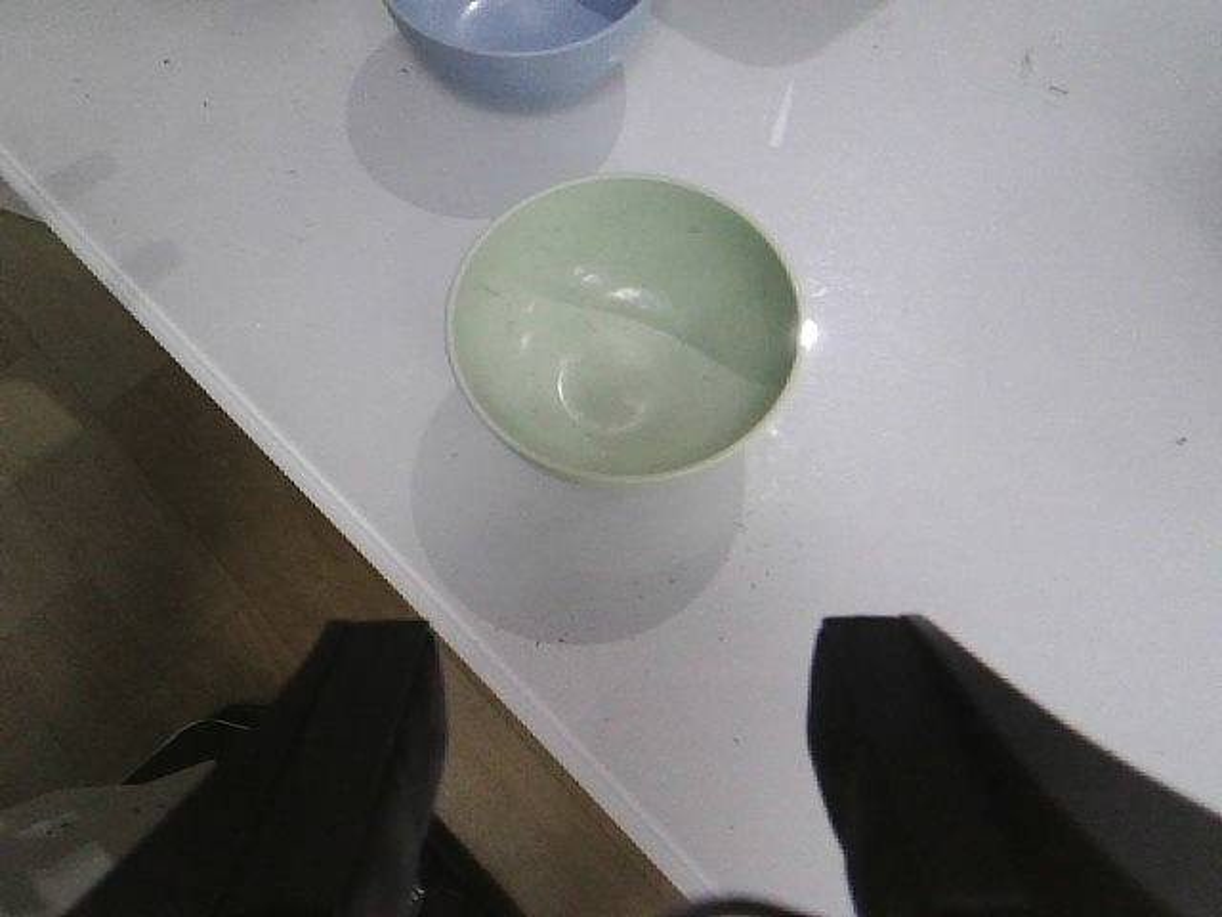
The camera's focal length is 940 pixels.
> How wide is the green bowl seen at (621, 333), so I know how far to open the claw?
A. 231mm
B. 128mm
B. 128mm
